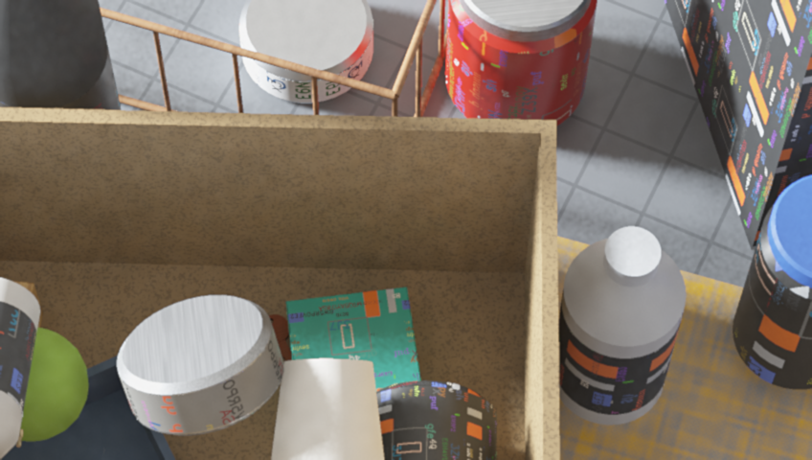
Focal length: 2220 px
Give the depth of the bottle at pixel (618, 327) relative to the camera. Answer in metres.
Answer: 1.21 metres.
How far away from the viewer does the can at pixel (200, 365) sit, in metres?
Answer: 1.15 metres.
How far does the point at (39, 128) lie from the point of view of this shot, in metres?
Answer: 1.22 metres.
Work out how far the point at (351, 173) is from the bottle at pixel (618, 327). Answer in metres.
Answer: 0.17 metres.
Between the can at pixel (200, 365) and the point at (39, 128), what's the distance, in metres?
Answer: 0.17 metres.
